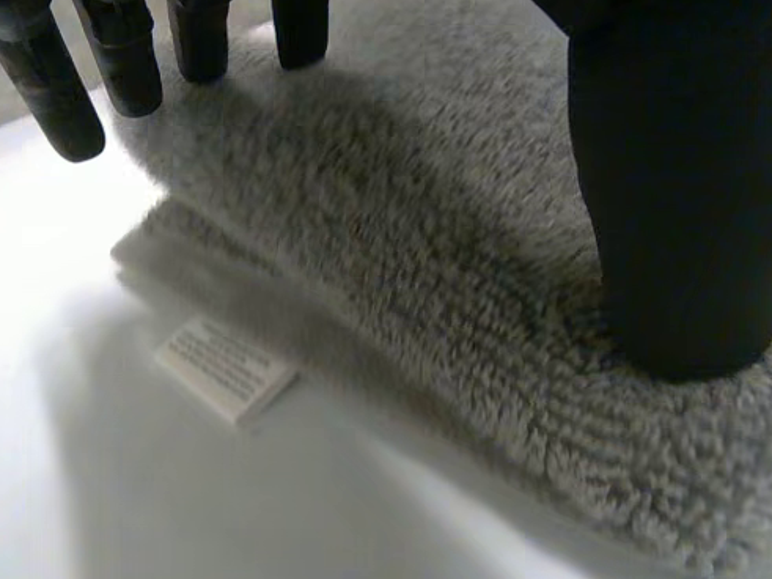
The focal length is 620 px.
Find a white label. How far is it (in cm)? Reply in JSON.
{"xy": [227, 368], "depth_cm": 36.0}
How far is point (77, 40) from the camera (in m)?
0.591
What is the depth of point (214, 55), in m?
0.356
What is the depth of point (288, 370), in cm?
35.4
